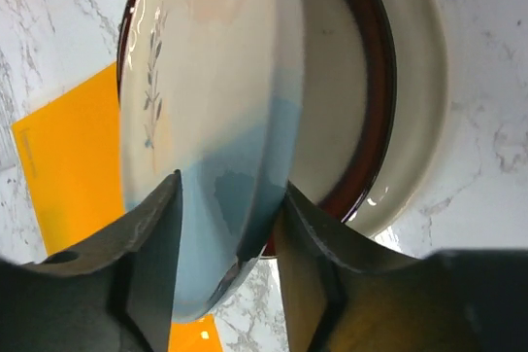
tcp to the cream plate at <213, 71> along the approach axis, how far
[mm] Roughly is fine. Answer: 36
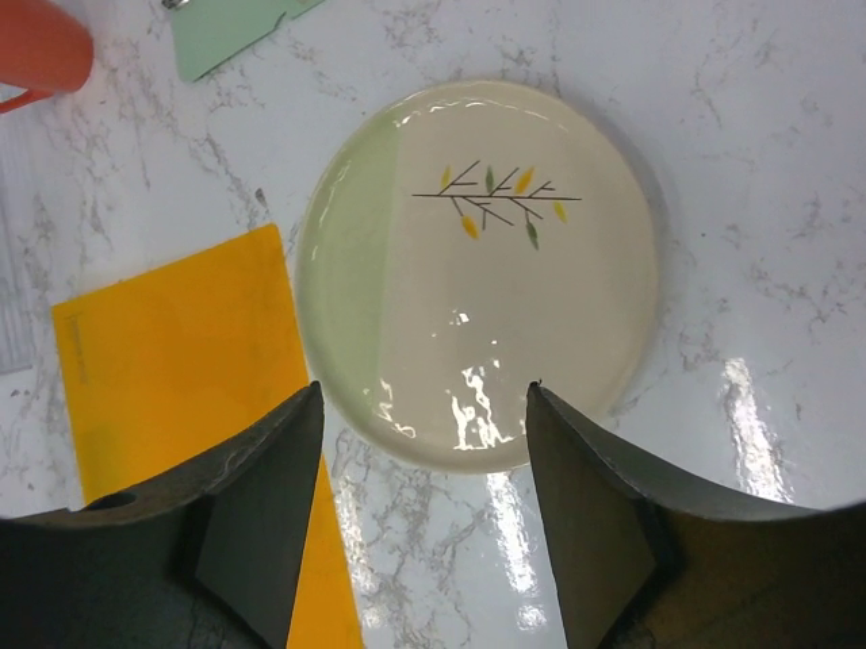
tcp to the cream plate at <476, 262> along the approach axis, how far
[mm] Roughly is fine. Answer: 134
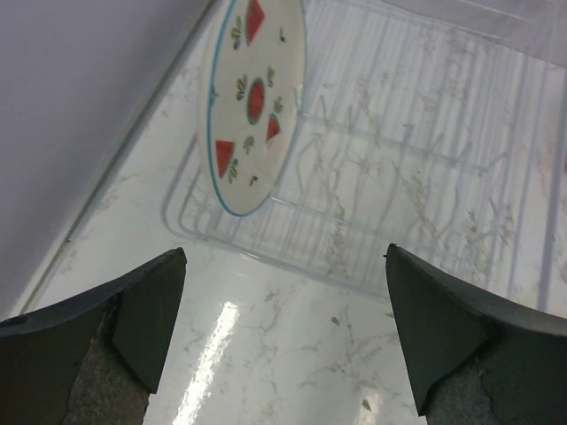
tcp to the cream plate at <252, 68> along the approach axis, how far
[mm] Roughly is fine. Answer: 191
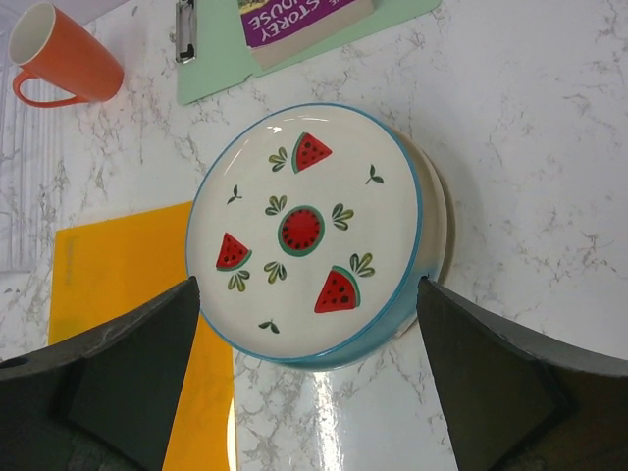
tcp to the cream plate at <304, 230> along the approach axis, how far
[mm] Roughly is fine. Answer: 120
